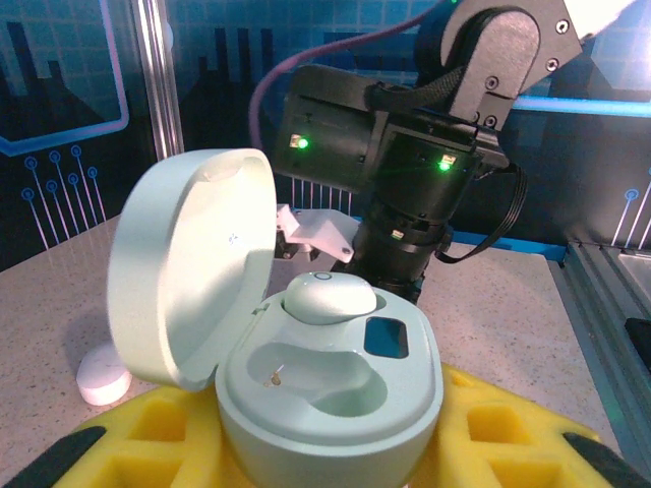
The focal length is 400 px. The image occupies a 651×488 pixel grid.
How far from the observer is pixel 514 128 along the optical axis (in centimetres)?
58.8

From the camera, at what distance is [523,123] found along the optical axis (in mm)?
582

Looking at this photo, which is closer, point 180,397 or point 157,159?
point 180,397

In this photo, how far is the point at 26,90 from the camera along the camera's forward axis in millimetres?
522

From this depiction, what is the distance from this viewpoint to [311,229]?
30.4 cm

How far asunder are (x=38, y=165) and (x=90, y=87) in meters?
0.149

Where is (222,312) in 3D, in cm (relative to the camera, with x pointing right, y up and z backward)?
(-2.7, -1.8, -10.3)

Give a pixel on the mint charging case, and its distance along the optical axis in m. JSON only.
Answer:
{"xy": [336, 397], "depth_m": 0.073}

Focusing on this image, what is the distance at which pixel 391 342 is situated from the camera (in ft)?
0.261

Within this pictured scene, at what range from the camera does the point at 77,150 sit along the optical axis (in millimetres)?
606

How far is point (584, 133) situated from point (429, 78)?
1.497 ft

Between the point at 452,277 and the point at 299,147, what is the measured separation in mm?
367

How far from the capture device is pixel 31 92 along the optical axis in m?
0.527

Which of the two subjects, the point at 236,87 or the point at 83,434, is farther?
the point at 236,87

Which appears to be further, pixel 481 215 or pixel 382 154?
pixel 481 215

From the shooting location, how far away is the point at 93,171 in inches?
25.09

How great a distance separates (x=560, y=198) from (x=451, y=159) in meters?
0.481

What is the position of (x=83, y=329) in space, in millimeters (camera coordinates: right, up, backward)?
(-257, -92, -418)
